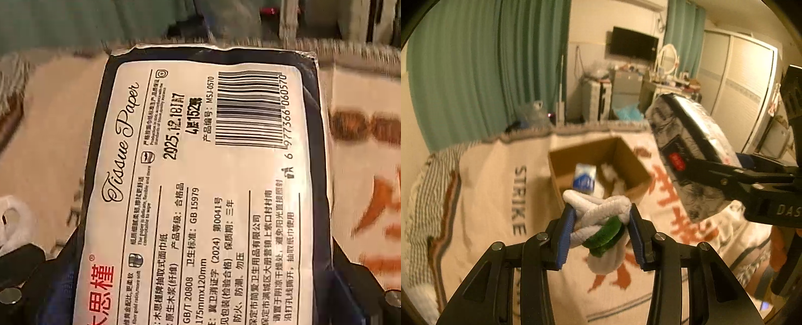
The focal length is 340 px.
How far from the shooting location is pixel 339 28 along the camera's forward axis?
183.0 cm

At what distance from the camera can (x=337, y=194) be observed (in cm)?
41.7

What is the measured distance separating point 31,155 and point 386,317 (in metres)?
0.546

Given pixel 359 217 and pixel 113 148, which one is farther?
pixel 359 217

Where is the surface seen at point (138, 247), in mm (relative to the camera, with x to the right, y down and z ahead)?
(-17, 23, 89)

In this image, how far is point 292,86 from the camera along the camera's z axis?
0.102 meters

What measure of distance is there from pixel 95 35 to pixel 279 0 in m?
1.309

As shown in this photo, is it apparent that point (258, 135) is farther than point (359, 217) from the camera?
No

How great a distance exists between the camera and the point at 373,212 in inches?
15.34

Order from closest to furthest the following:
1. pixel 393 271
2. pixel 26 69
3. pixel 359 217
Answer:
1. pixel 393 271
2. pixel 359 217
3. pixel 26 69

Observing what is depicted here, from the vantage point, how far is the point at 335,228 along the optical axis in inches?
15.31

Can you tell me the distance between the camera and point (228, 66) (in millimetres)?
107

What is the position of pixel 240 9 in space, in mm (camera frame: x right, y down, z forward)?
(205, -787, 1582)

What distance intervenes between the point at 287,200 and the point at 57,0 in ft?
4.490

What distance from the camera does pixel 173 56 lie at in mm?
110

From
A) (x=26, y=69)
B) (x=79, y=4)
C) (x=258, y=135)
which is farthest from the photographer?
(x=79, y=4)

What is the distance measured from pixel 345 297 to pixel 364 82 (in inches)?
21.52

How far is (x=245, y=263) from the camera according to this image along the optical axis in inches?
3.37

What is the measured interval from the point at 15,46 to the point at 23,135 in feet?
2.255

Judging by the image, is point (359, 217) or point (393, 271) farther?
point (359, 217)

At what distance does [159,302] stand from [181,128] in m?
0.051

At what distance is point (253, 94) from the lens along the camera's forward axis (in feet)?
0.335

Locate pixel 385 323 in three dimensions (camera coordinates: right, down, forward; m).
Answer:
(0.045, 0.041, 0.066)
